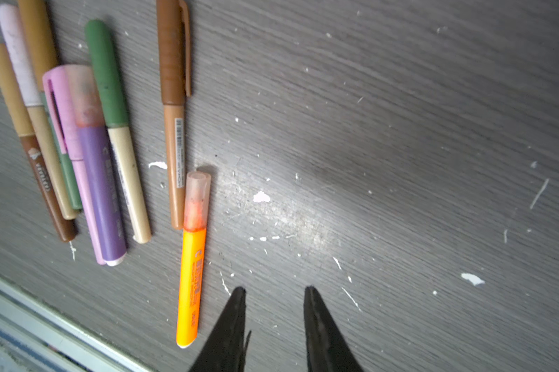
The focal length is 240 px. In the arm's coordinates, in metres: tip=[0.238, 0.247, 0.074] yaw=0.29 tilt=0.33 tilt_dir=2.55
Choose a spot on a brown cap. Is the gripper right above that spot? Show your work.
Brown cap: pixel (170, 6)
Spot straight below the gripper: (302, 226)
Offset right in the image ≈ -0.072 m
Offset up in the image ≈ 0.121 m
Image right, in the arm's axes = (cos(yaw), sin(yaw)) = (cos(0.29), sin(0.29)) = (0.958, 0.286)
Image up, in the arm's axes = (-sin(yaw), cos(yaw)) = (-0.286, 0.958)
Move = offset right × image right + offset up × image up = -0.072 × (0.958, 0.286) + 0.121 × (-0.286, 0.958) = (-0.104, 0.095) m
Goal = tip + move = (0.238, 0.247) + (-0.104, 0.095) = (0.134, 0.342) m
Length of the move = √((-0.104)² + 0.095²) = 0.141 m
Lined up (within 0.02 m)? 0.141 ≥ 0.02, so no
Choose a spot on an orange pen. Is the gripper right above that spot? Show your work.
Orange pen: pixel (199, 180)
Spot straight below the gripper: (302, 226)
Offset right in the image ≈ -0.064 m
Offset up in the image ≈ 0.030 m
Image right, in the arm's axes = (cos(yaw), sin(yaw)) = (cos(0.29), sin(0.29)) = (0.958, 0.286)
Image up, in the arm's axes = (-sin(yaw), cos(yaw)) = (-0.286, 0.958)
Move = offset right × image right + offset up × image up = -0.064 × (0.958, 0.286) + 0.030 × (-0.286, 0.958) = (-0.070, 0.010) m
Goal = tip + move = (0.238, 0.247) + (-0.070, 0.010) = (0.168, 0.257) m
Length of the move = √((-0.070)² + 0.010²) = 0.071 m
Lined up (within 0.02 m)? 0.071 ≥ 0.02, so no
